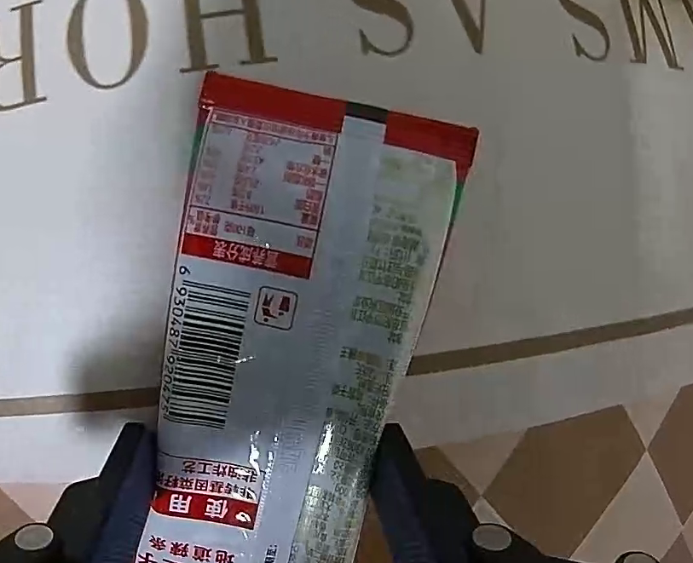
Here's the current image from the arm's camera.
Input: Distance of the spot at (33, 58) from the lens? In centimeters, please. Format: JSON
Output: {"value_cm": 10.9}
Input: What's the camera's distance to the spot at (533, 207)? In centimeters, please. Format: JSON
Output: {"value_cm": 14.2}
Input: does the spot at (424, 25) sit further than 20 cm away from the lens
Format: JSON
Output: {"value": false}
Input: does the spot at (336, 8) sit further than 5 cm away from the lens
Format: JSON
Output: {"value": true}
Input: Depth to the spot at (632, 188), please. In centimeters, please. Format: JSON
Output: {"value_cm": 14.8}
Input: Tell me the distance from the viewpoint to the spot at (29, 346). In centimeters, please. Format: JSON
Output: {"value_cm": 12.4}
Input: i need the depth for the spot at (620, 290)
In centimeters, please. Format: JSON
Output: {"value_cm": 15.3}
